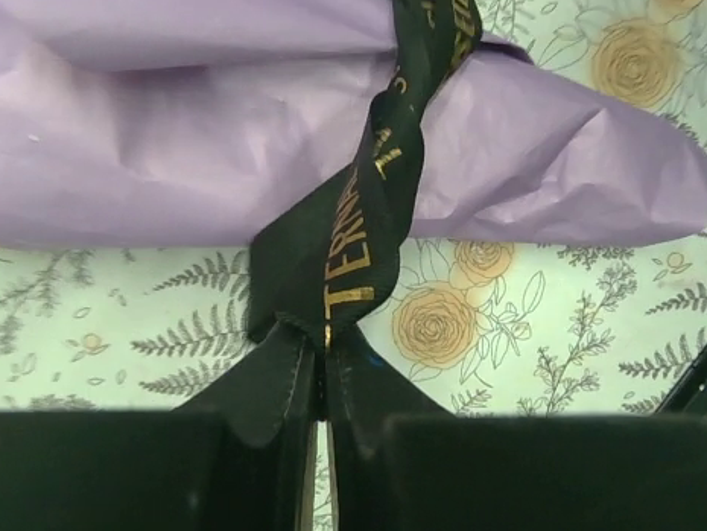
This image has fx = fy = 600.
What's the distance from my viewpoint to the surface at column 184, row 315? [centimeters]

It's 27.3 cm away.

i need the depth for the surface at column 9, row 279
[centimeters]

Depth: 26.5 cm.

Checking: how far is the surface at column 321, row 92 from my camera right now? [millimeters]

I'd estimate 193 mm.

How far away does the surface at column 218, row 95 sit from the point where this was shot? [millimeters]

Looks like 186 mm.

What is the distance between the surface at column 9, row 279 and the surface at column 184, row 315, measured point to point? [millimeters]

Looks like 81 mm.

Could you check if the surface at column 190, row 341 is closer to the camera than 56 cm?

Yes

